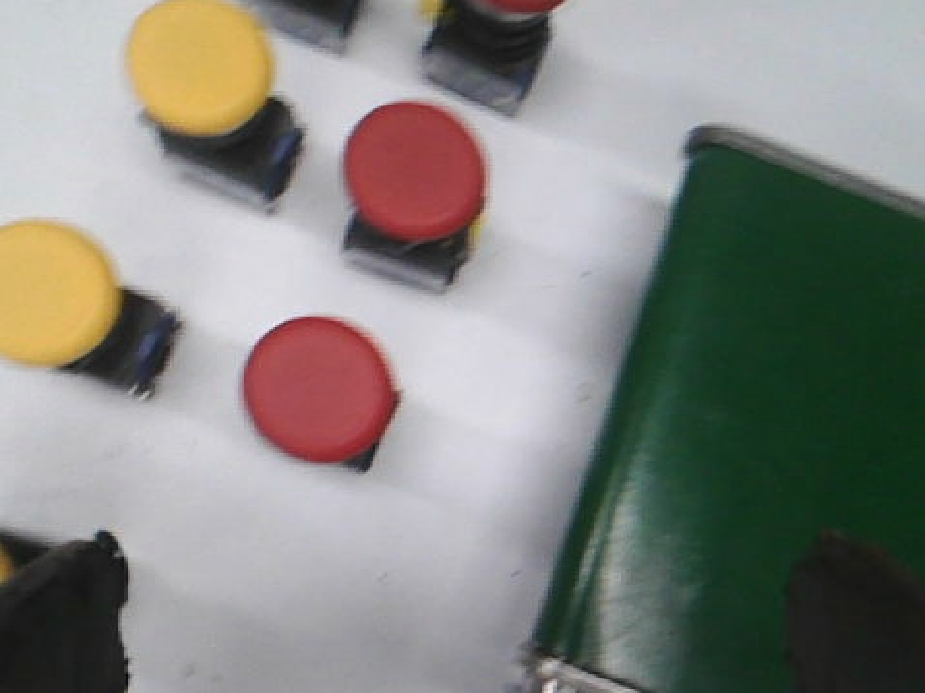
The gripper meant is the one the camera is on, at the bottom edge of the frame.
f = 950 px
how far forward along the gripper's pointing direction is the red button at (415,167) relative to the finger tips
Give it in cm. 15.6 centimeters
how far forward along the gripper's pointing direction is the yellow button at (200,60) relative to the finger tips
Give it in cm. 16.4 centimeters
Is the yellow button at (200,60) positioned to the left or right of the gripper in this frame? left
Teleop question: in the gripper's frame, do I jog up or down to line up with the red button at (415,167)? up
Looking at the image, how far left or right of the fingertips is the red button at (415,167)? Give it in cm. left: 1.1 centimeters
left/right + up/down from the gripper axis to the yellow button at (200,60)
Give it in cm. left: 6.6 centimeters, up: 6.5 centimeters
